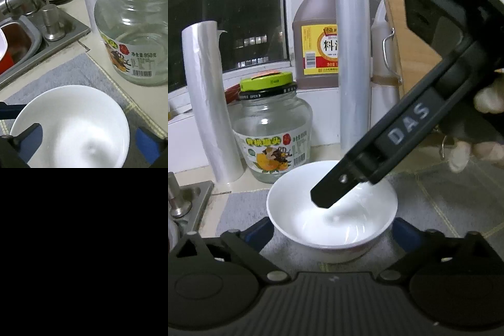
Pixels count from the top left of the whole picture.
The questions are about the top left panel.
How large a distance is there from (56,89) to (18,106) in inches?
1.68

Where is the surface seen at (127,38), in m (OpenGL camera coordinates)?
(0.042, 0.044, -0.179)

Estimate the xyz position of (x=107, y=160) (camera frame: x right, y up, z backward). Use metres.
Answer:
(0.020, -0.067, -0.159)

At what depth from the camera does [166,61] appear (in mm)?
194

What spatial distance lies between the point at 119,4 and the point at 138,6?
0.019 meters

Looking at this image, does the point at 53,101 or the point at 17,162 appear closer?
the point at 17,162

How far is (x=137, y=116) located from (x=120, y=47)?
0.263 feet

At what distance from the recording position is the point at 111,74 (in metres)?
0.257

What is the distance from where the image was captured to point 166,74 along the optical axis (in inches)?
8.51

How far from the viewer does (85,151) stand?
174 mm

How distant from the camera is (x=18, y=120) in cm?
17.2

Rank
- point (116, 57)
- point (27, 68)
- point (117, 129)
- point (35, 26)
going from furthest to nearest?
point (35, 26)
point (27, 68)
point (116, 57)
point (117, 129)

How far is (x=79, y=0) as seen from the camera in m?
0.419

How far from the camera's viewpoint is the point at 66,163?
17.0 centimetres

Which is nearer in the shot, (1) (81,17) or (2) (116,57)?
(2) (116,57)

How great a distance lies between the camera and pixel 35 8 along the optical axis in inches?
17.54

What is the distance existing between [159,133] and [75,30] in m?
0.226
